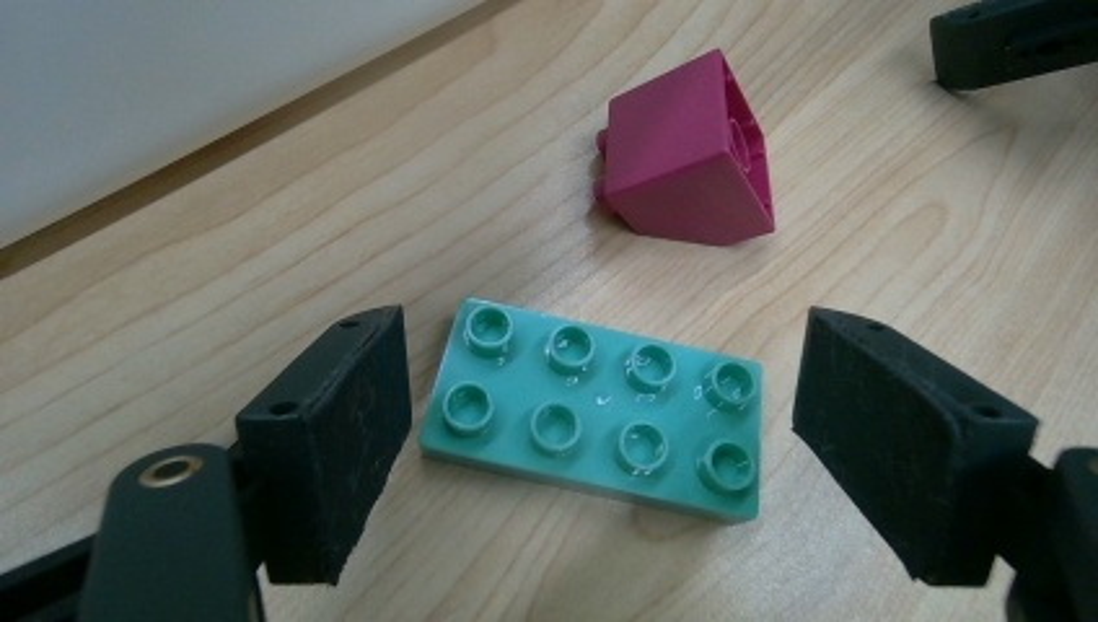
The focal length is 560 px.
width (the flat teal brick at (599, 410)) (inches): 1.2
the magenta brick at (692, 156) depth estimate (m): 0.116
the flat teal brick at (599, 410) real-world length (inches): 2.5
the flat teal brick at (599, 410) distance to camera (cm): 10.7
